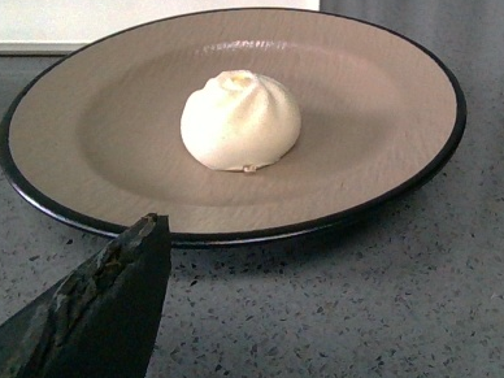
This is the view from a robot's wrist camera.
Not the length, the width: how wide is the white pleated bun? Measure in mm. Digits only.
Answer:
57
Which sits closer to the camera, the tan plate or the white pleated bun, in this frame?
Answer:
white pleated bun
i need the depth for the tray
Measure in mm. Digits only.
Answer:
524
